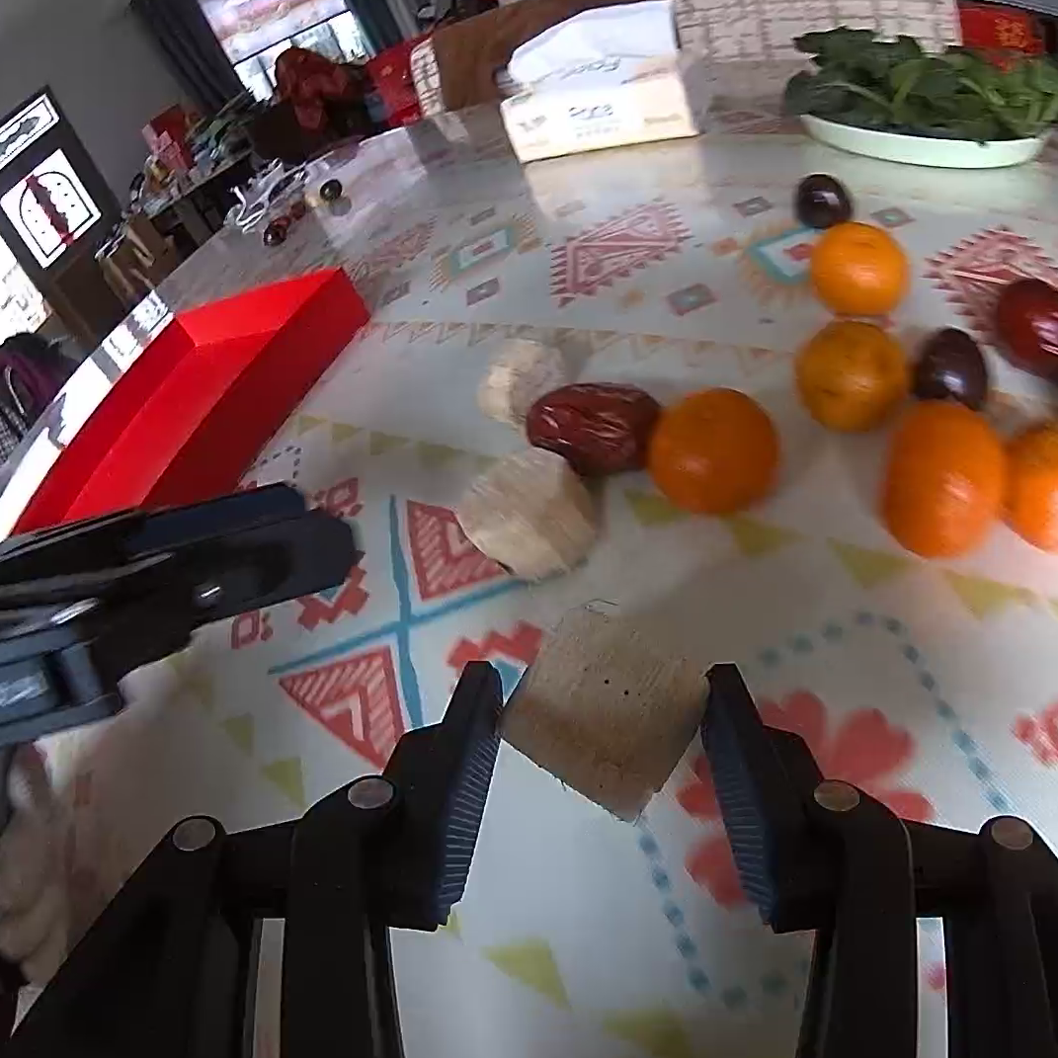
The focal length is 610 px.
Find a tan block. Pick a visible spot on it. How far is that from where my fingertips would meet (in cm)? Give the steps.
Where the fingertips would meet: at (599, 688), depth ≈ 12.9 cm
Tan block: at (605, 712), depth ≈ 10.7 cm
Ahead = object depth - fingertip depth = 10.7 - 12.9 = -2.2 cm
Right of the fingertips ≈ 0.1 cm
Down from the fingertips ≈ -0.2 cm
Distance = √(ahead² + right² + down²) = √((-2.2)² + 0.1² + (-0.2)²) = 2.2 cm
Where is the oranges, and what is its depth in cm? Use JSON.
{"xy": [711, 449], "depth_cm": 14.5}
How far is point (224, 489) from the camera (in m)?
0.249
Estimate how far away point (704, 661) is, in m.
0.141
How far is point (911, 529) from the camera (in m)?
0.124
